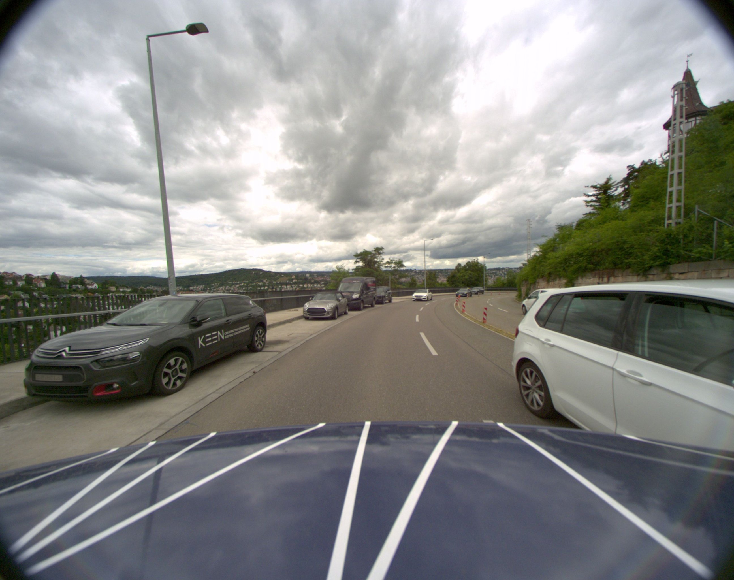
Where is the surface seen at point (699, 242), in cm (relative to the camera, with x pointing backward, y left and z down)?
(-890, -1142, -175)

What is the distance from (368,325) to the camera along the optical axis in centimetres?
1167

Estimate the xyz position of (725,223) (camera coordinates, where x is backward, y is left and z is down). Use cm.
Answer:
(-885, -1223, -237)

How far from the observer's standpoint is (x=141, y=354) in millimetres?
3547

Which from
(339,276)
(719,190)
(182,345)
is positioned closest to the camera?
(182,345)

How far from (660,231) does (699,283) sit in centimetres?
225

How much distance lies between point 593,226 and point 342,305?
66.7 ft

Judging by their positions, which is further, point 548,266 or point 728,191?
point 548,266

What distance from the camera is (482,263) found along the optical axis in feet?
246

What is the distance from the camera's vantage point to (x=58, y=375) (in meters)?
3.12

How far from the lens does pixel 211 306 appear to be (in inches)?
203

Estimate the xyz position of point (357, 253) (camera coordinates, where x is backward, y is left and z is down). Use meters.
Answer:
(-46.95, 1.92, -7.26)

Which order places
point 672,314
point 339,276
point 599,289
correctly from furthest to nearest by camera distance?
point 339,276 > point 599,289 > point 672,314

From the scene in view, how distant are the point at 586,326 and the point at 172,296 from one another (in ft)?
37.7

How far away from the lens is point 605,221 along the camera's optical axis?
17.8m

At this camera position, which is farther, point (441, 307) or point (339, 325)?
point (441, 307)

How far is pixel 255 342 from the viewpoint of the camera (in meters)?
6.30

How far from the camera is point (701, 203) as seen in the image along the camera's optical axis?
1020 centimetres

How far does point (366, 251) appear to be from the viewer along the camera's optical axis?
46.2 metres

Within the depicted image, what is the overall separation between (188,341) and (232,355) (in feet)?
4.21

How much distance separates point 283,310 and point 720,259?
19227 millimetres

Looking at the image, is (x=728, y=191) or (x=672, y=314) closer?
(x=672, y=314)

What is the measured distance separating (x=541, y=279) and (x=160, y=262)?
24843mm
